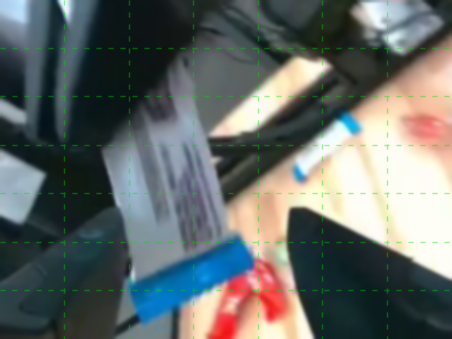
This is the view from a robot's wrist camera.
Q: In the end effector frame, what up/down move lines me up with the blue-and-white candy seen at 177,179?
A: Up: 1.3cm.
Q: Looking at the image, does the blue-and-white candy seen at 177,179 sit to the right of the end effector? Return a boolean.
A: False
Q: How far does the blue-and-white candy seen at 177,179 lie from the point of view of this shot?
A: 10.6cm.
